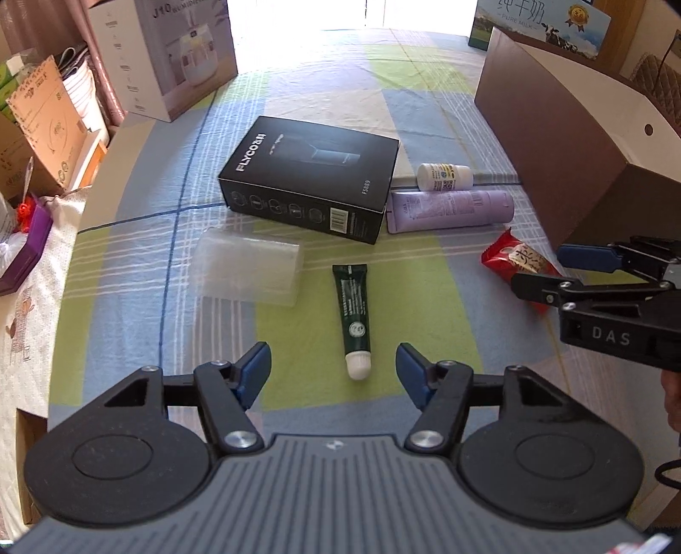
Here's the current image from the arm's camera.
| point [421, 21] behind point [447, 62] (depth) | 82 centimeters |
| Euclidean point [525, 187]–point [454, 85] | 21 centimeters |
| more distant: point [455, 193] or point [123, 82] | Point [123, 82] |
| closest between point [525, 187] and point [454, 85] | Point [525, 187] |
| range to point [175, 43] | 25 centimeters |
